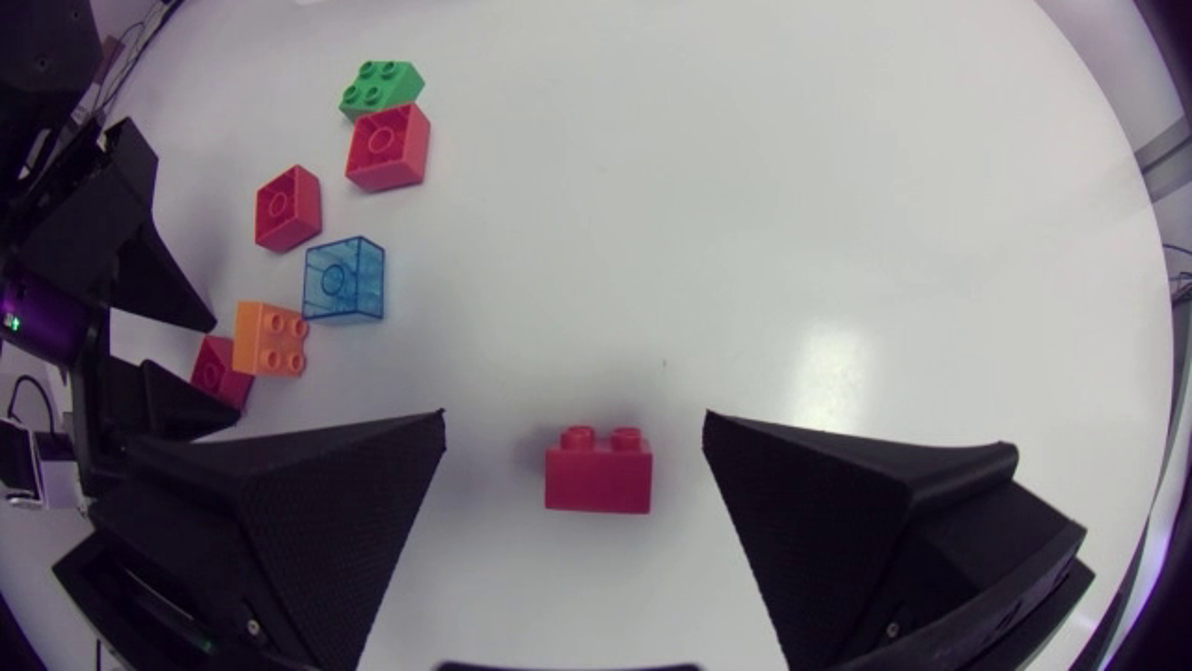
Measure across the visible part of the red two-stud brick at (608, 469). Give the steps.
Physical size ≈ 3.1 cm
Endpoints: (544, 467), (650, 471)
Size in the image = √((650 - 544)² + (471 - 467)²) = 106 px
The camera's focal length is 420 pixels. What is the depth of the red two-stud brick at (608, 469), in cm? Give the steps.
Depth = focal length · physical size / size in the image = 420 · 3.1 / 106 = 12.3 cm
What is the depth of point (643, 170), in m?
0.16
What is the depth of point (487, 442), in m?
0.15
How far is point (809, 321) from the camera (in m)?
0.15
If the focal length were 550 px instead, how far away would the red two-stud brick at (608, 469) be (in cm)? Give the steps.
Depth = focal length · physical size / size in the image = 550 · 3.1 / 106 = 16.1 cm
